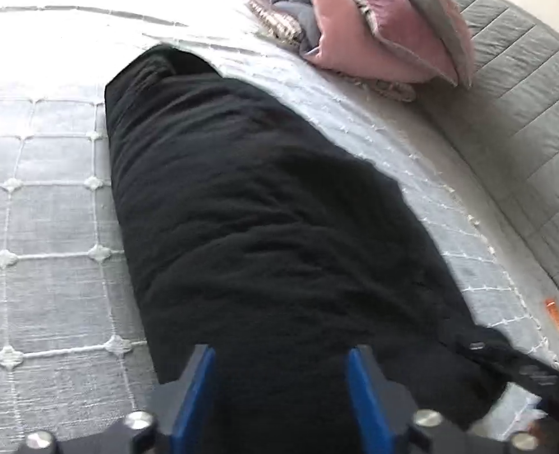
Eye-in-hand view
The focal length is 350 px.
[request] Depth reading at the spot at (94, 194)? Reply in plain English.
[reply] It's 25.0 cm away.
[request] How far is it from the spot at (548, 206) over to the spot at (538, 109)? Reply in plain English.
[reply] They're about 30.9 cm apart.
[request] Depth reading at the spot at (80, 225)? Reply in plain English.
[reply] Its depth is about 22.6 cm.
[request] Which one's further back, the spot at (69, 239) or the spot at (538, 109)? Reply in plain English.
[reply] That would be the spot at (538, 109).
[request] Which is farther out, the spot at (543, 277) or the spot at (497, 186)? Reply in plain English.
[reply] The spot at (497, 186) is deeper.
